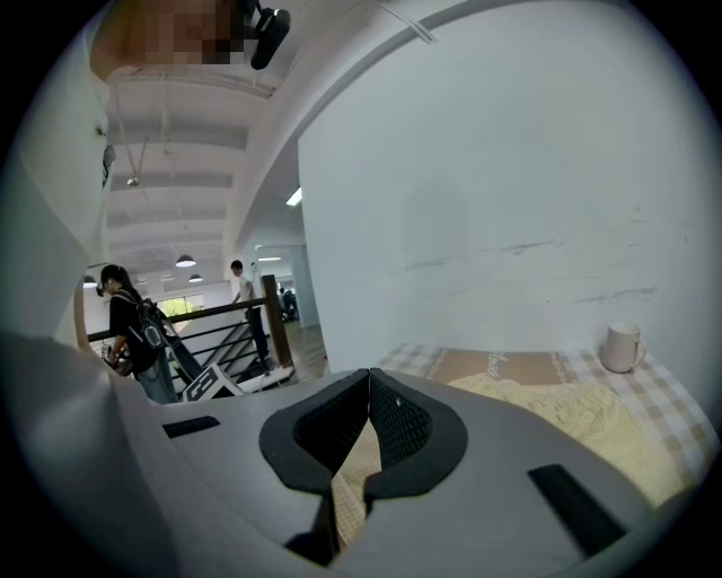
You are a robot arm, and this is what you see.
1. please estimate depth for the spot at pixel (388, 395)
8.3 centimeters
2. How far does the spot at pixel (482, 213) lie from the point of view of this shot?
39.9 centimeters
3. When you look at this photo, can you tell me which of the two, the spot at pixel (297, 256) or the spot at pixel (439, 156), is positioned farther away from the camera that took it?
The spot at pixel (297, 256)
